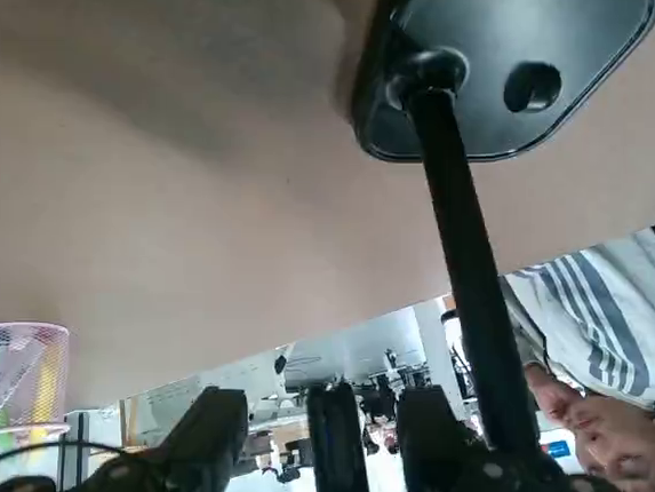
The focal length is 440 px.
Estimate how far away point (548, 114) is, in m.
0.238
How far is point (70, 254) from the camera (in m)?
0.314
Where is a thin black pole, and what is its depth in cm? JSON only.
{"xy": [510, 425], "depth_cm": 14.9}
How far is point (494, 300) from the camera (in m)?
0.166
